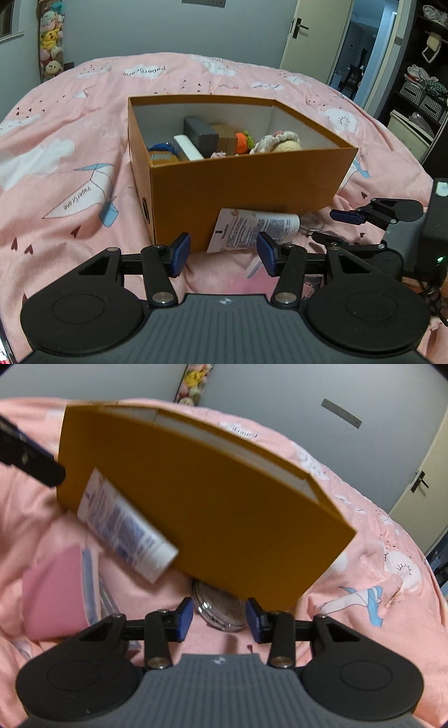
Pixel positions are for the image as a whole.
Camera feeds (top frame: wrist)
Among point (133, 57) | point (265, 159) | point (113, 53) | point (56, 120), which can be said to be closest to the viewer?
point (265, 159)

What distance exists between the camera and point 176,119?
0.339m

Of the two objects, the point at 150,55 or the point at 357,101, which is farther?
the point at 357,101

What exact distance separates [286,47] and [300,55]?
21.3 centimetres

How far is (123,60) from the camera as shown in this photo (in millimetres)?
697

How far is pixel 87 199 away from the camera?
218 mm

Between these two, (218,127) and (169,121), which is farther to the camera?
(218,127)

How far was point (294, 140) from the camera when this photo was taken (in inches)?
13.25

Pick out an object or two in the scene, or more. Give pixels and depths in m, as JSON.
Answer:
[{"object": "pink bedspread", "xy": [70, 140], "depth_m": 0.242}, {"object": "orange box", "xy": [240, 185], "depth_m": 0.189}]

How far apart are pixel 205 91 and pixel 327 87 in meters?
0.918

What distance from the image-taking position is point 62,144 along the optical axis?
231 mm

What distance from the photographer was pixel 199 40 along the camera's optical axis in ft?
5.569

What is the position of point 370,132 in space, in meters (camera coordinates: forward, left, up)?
(0.587, -0.513, 0.191)

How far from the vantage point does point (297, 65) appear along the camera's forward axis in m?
2.035

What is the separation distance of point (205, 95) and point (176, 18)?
1.907m

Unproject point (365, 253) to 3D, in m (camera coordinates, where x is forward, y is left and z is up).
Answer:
(0.179, -0.150, -0.071)

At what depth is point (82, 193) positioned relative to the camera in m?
0.221

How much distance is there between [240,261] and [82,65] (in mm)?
1248
